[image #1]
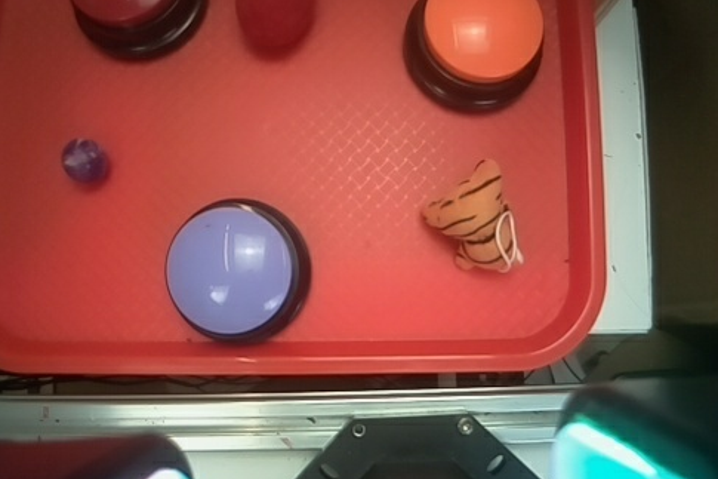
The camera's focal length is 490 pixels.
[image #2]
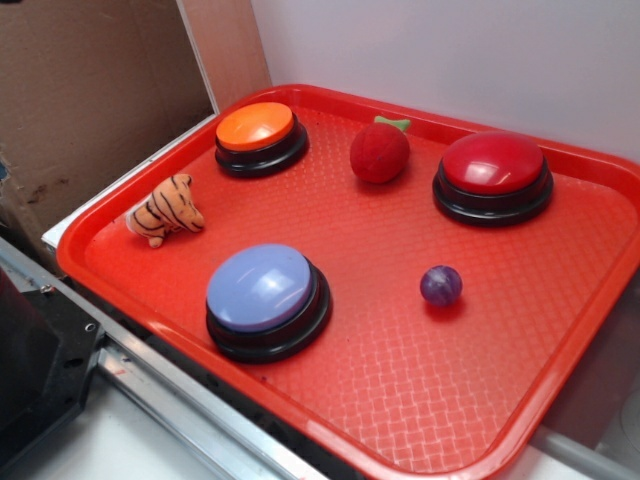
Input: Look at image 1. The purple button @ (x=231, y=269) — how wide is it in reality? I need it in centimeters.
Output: 7.5
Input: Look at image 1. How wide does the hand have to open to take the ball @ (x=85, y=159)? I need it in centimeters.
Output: 2.7
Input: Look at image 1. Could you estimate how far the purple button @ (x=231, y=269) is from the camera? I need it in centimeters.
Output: 26.2
